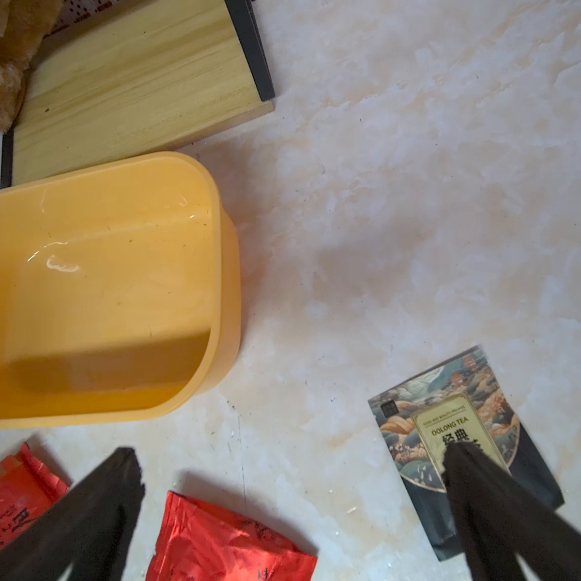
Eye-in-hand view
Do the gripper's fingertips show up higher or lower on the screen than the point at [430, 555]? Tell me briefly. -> The gripper's fingertips are higher in the camera image.
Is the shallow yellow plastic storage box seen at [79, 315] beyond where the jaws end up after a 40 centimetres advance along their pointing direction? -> no
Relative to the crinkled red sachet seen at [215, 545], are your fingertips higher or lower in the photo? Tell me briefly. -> In the photo, the fingertips appear higher than the crinkled red sachet seen at [215, 545].
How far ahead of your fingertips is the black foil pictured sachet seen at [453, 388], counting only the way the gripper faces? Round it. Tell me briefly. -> Estimated 10 centimetres.
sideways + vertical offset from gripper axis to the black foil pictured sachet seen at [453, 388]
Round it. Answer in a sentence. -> Move the gripper 11 centimetres to the right and 6 centimetres down.
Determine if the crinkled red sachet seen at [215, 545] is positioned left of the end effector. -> yes
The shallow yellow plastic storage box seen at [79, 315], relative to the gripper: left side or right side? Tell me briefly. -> Should be left.
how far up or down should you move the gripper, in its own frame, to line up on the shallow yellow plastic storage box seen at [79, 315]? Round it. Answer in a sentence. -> Shift 6 centimetres down.
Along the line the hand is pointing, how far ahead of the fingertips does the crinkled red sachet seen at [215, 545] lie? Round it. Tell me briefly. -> Something like 5 centimetres.
